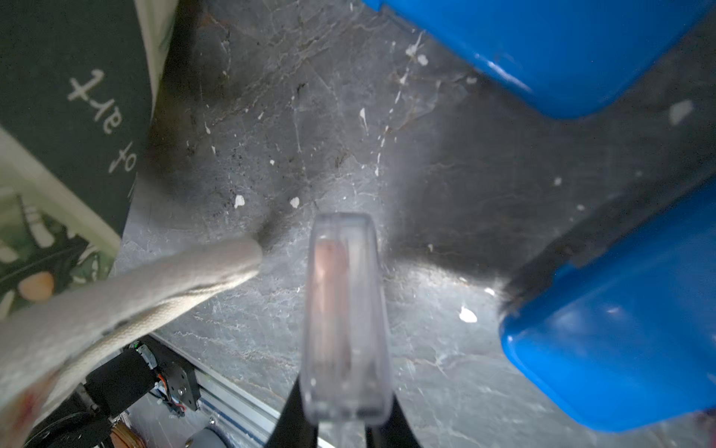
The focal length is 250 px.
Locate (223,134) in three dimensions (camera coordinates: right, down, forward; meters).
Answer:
(-0.084, -0.057, 0.170)

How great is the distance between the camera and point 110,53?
107 millimetres

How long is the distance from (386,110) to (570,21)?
0.209 ft

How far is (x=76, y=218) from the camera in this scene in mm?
115

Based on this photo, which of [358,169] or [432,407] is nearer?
[358,169]

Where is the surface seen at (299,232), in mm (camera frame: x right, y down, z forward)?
(-31, 5, 162)

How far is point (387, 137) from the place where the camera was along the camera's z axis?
0.119 meters

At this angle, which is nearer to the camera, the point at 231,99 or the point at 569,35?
the point at 569,35

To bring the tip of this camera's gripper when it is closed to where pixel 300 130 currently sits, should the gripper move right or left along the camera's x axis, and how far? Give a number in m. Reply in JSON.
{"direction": "left", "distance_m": 0.027}

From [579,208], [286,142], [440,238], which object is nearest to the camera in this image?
[579,208]

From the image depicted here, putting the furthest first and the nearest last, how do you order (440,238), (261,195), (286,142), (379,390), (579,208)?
(261,195), (286,142), (440,238), (579,208), (379,390)

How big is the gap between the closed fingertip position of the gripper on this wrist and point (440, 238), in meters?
0.067

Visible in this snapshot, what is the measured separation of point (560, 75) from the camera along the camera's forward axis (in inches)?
2.85

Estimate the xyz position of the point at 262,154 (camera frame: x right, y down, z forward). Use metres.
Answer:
(-0.054, -0.041, 0.159)

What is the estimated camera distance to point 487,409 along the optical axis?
5.27 inches

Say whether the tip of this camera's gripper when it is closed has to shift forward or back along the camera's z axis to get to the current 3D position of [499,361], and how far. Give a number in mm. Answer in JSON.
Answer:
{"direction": "forward", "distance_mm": 28}

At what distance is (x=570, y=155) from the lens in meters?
0.089

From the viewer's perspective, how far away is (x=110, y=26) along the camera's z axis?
104mm

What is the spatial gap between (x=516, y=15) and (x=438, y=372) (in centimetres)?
15.1

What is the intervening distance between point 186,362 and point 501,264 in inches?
14.47

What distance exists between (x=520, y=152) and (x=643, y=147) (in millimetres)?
33

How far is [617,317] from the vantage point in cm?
8.4

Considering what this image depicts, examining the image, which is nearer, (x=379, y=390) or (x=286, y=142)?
(x=379, y=390)

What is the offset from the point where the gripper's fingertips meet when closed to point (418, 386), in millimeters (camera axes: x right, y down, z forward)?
(42, 41, 56)

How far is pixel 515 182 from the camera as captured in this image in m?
0.099

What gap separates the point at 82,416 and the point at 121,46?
1.222 ft

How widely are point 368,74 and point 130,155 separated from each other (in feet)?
0.431
